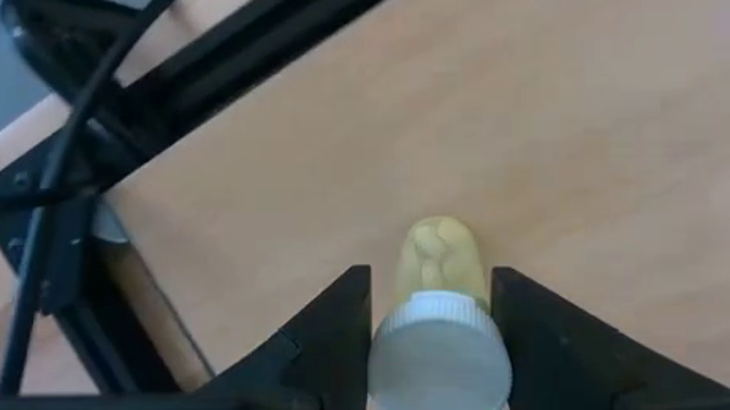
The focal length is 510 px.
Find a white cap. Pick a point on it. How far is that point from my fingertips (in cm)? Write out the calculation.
Where the fingertips would meet: pixel (433, 289), depth: about 11.0 cm
White cap: pixel (439, 366), depth: about 8.7 cm
Ahead = object depth - fingertip depth = 8.7 - 11.0 = -2.3 cm
Right of the fingertips: about -0.1 cm
Down from the fingertips: about 0.9 cm
Total distance = sqrt(ahead^2 + right^2 + down^2) = sqrt((-2.3)^2 + (-0.1)^2 + 0.9^2) = 2.5 cm
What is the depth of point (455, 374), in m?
0.09
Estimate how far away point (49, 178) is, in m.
0.17
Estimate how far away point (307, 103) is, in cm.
15.5
